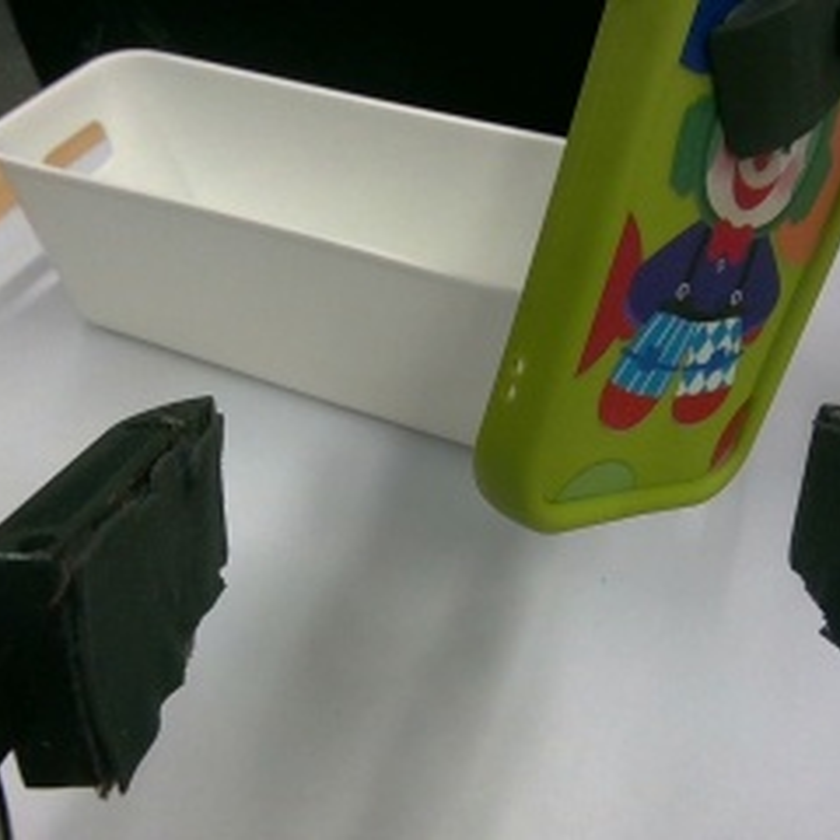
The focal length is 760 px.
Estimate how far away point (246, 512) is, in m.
0.298
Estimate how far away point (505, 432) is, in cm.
13.0
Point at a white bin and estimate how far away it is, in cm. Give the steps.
Position in the image: (372, 218)
Edge pixels: (208, 360), (292, 86)
Span in the image = √((292 − 208)² + (360 − 86)²) = 287 px
Physical span ≈ 12.5 cm
Distance from the camera = focal length × physical span ÷ span in the image = 760 × 12.5 ÷ 287 = 33.1 cm
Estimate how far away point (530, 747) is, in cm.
24.3
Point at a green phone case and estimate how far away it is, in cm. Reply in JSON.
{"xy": [691, 236], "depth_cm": 12.8}
